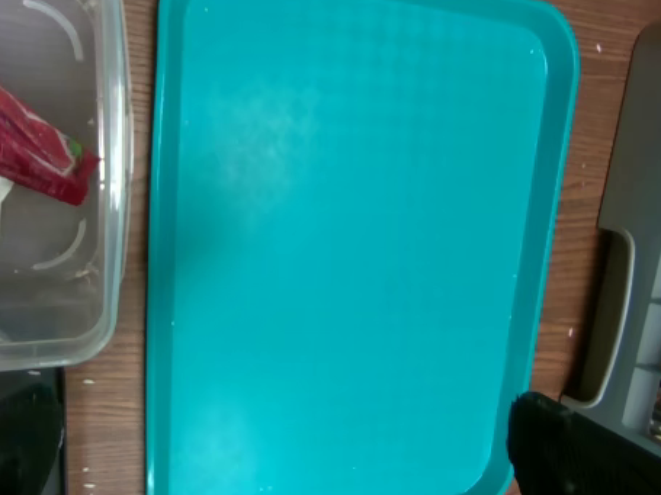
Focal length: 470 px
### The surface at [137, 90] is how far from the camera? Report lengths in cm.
26.6

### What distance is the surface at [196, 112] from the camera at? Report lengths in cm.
28.1

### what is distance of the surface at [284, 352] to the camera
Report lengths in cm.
33.2

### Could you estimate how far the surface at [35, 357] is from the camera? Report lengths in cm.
17.8

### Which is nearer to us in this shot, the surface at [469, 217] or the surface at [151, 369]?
surface at [151, 369]

